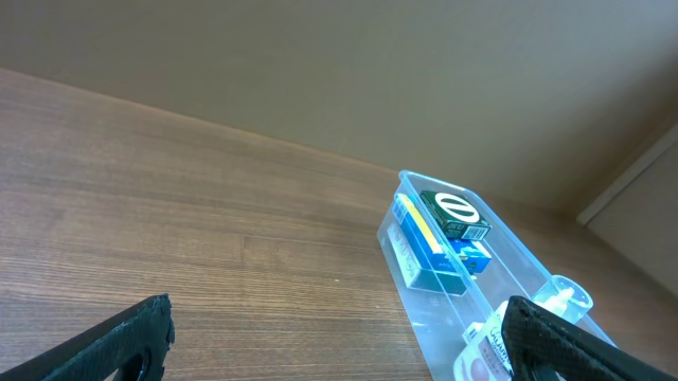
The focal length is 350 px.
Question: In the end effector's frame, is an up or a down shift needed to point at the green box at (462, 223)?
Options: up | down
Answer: down

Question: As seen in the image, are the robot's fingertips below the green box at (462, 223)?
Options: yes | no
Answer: yes

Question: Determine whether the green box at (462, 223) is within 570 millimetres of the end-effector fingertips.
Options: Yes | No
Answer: Yes

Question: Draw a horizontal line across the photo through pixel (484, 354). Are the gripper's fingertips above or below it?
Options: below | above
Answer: above

